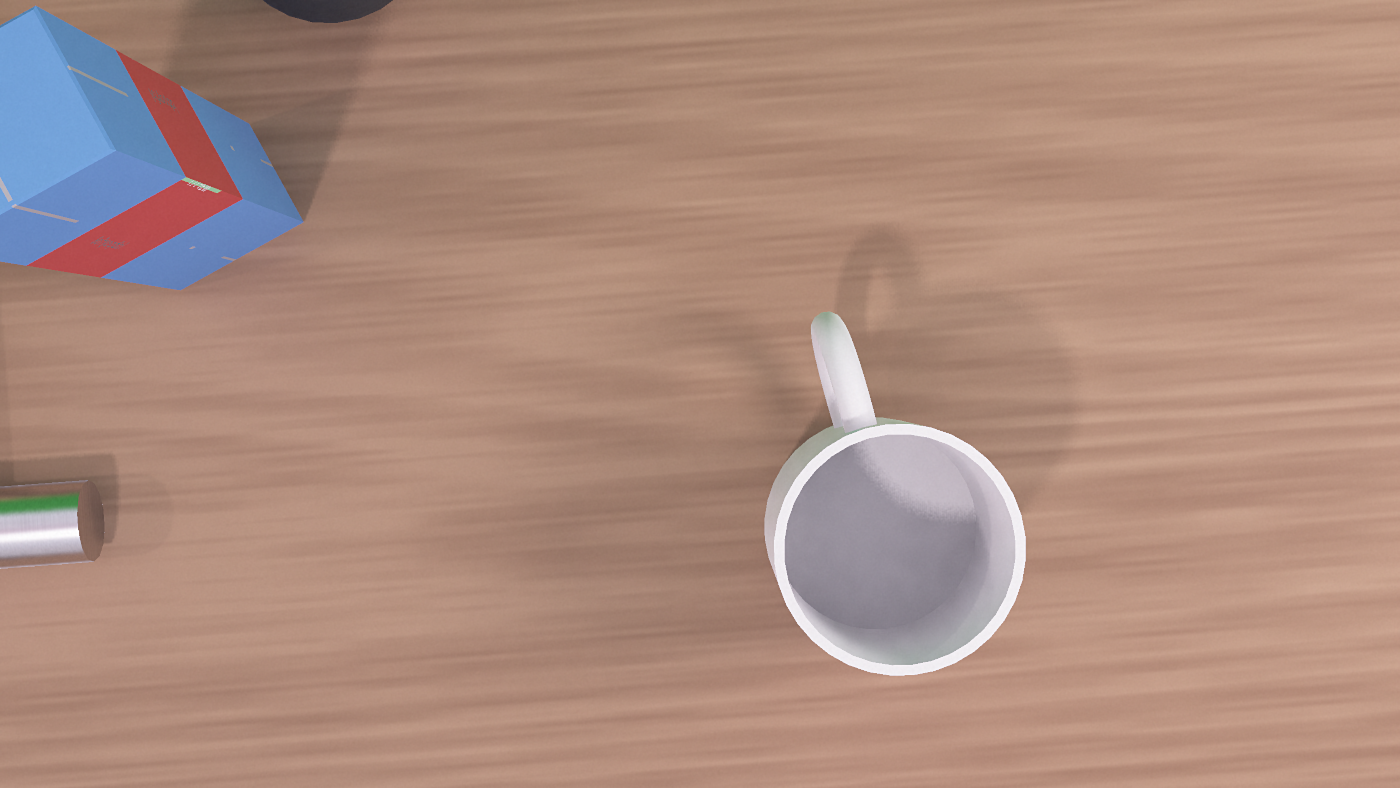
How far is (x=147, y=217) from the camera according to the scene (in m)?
0.501

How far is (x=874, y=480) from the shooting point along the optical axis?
0.622 m

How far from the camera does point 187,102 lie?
538 millimetres

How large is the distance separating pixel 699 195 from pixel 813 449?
0.343 feet

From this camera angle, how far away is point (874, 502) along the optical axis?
62.2 cm

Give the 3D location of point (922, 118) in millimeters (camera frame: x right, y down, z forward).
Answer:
(75, -92, 624)

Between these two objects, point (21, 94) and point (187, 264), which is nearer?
point (21, 94)

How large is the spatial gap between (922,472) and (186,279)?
25.2 centimetres

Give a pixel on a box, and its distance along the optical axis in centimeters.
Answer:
(122, 165), 43.8 centimeters

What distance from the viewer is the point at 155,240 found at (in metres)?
0.532

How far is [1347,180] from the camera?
62.4 cm

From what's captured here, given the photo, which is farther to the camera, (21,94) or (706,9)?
(706,9)

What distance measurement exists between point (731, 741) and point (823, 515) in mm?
83

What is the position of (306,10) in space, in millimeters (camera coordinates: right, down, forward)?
(-123, -120, 581)

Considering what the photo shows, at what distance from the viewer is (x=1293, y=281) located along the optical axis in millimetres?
625

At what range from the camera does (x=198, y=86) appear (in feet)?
2.048

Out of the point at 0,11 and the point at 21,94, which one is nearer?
the point at 21,94

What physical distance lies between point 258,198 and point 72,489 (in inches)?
4.76
